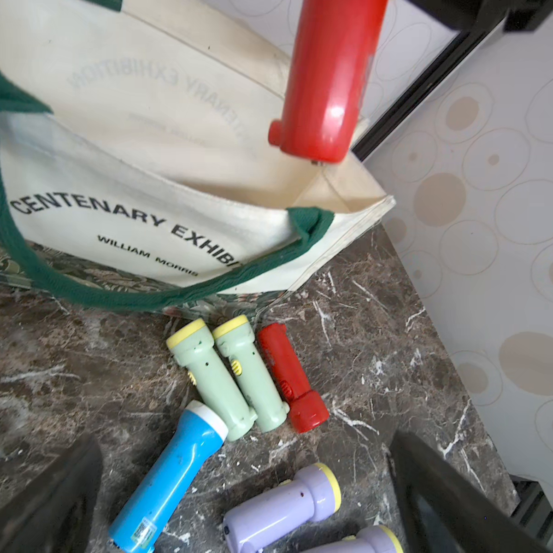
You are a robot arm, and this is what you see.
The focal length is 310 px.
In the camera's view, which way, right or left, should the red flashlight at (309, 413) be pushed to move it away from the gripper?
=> right
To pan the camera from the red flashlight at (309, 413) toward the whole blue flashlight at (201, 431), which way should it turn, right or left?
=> left
